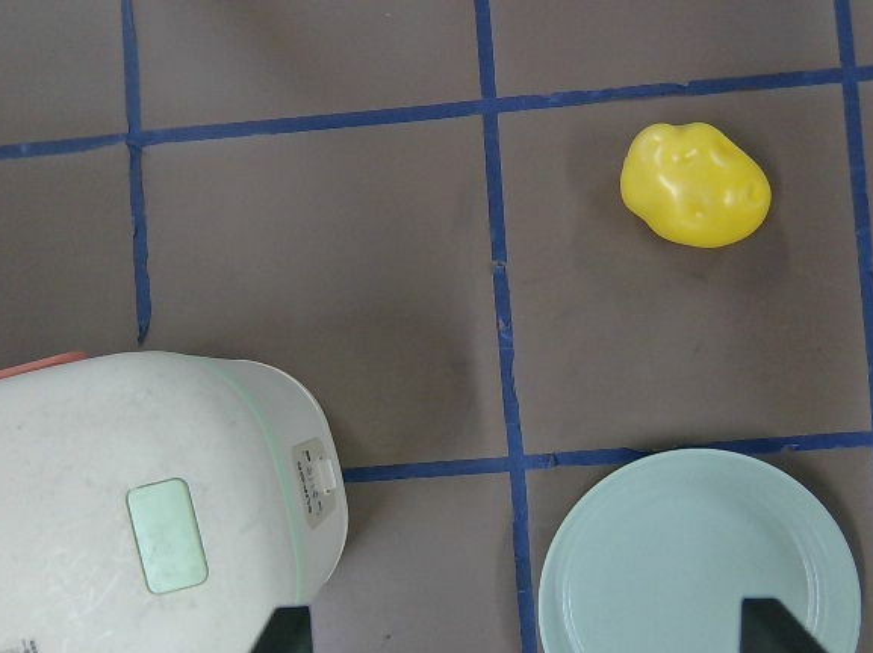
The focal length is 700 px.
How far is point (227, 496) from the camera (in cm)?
29.2
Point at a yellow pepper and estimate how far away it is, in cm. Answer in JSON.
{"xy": [696, 183], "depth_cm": 41.8}
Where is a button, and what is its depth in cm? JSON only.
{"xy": [165, 535], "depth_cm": 28.7}
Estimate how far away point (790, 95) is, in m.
0.46
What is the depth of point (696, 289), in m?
0.47
